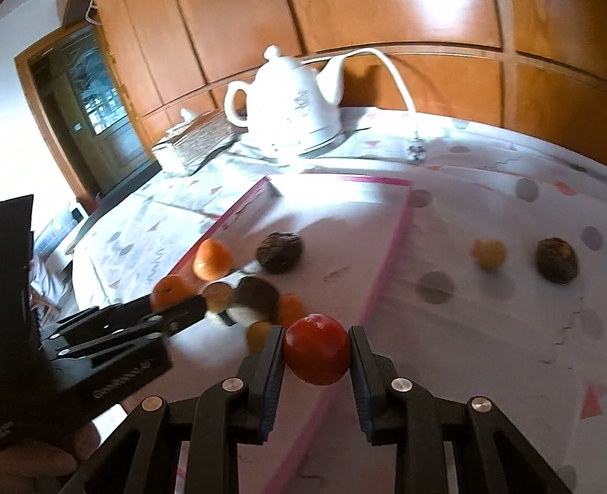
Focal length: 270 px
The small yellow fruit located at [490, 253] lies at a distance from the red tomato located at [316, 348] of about 17 centimetres.
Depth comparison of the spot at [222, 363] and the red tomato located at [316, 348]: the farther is the spot at [222, 363].
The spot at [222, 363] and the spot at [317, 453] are 10 centimetres apart.
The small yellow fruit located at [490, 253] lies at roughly 18 centimetres from the camera.
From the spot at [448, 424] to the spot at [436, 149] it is 38 centimetres.
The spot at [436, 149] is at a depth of 35 centimetres.
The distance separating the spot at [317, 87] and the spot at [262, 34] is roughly 28 centimetres.
